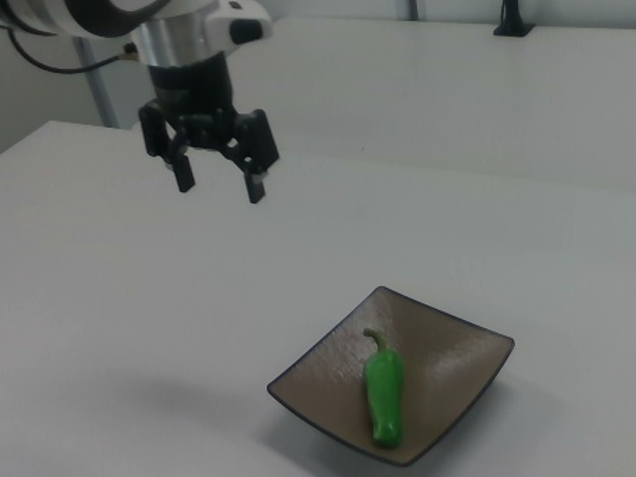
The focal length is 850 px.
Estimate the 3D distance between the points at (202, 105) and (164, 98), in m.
0.038
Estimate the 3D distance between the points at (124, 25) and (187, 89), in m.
0.119
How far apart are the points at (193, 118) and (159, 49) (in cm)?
9.6
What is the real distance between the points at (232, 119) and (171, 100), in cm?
6.2
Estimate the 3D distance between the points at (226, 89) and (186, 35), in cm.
7.8
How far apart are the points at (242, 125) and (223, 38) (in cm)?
8.7
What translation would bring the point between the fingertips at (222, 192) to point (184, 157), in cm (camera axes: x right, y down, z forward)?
-4.2, -3.8, 0.2
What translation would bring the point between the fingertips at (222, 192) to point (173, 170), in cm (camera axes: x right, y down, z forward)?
-5.2, -2.4, -0.5
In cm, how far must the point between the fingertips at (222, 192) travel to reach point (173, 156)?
6.5
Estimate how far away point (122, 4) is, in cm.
69.3
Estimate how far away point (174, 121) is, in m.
0.880
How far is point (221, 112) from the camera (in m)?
0.850
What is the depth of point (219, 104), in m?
0.842
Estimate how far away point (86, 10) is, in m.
0.679
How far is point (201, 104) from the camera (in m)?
0.830
